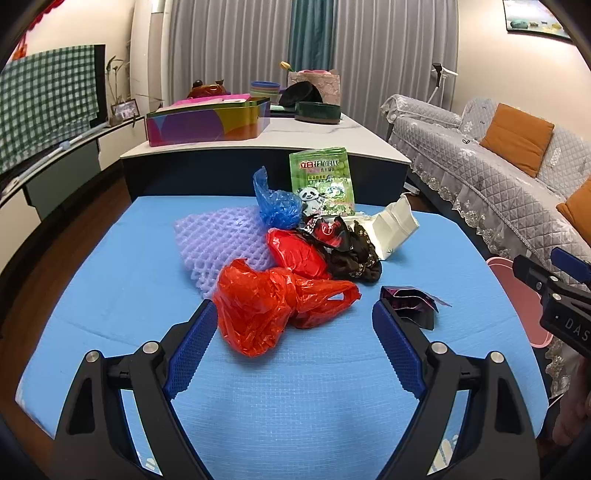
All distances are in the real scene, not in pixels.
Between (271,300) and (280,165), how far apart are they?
27.3 cm

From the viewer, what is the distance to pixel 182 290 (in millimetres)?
239

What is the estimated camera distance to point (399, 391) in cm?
16.1

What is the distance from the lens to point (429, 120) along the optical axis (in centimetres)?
141.6

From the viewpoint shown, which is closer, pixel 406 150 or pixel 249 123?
pixel 249 123

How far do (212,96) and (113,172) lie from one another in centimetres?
147.8

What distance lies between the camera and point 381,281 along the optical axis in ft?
0.89

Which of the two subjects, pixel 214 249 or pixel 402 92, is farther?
pixel 402 92

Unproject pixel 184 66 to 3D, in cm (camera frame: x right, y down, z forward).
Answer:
(-109.8, -171.6, 154.5)

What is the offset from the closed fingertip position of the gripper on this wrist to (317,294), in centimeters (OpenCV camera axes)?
(2.0, 1.4, 7.0)

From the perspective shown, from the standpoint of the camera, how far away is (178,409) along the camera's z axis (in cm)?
13.5

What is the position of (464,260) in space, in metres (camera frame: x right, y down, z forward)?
(0.288, 0.033, 0.312)

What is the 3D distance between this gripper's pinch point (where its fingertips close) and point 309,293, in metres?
0.07

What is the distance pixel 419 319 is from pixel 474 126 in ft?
6.30

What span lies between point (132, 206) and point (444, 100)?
2.65 m

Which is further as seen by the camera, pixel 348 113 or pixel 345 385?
pixel 348 113

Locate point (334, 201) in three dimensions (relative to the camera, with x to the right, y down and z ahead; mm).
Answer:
(59, -62, 346)

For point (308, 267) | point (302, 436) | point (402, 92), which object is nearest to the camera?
point (302, 436)

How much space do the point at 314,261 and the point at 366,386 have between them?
0.14m

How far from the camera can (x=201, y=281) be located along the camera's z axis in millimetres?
231

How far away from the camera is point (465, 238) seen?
36.6 centimetres

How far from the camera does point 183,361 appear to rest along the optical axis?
70mm

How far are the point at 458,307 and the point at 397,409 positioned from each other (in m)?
0.17

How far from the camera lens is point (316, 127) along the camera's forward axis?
1.788ft

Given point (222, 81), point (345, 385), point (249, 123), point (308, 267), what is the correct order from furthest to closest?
point (222, 81) → point (249, 123) → point (308, 267) → point (345, 385)

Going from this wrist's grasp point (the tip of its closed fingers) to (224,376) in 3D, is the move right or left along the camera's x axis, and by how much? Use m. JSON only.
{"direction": "left", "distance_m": 0.064}

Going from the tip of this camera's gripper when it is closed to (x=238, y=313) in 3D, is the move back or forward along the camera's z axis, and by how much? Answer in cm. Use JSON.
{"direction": "forward", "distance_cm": 2.8}
